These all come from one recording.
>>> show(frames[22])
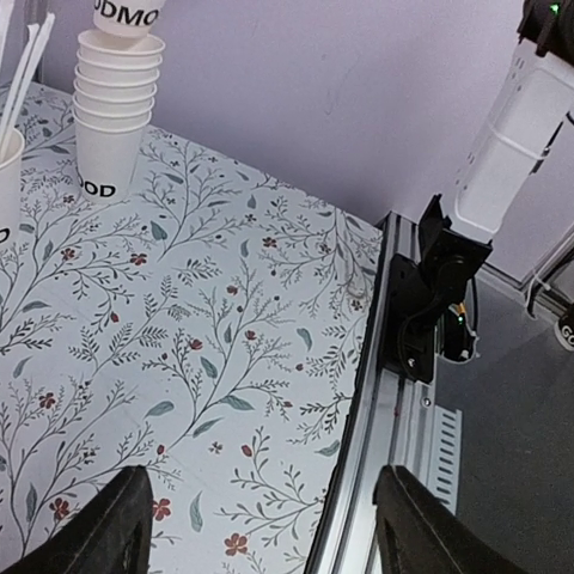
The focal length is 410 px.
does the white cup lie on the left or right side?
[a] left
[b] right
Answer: a
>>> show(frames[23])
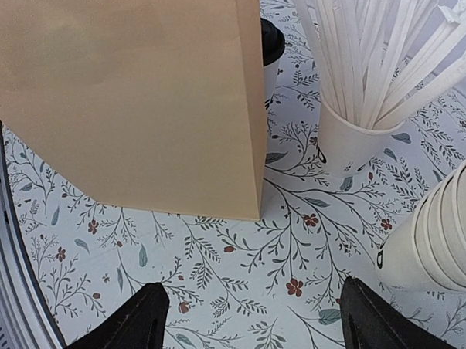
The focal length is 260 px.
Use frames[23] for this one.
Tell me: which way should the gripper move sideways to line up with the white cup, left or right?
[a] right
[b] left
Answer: a
